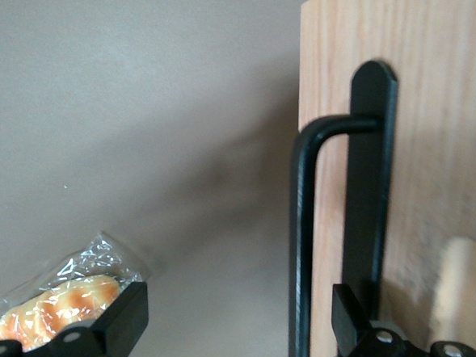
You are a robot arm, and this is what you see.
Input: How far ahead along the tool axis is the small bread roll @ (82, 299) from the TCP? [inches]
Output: About 5.9 inches
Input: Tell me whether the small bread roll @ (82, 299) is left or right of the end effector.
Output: Left
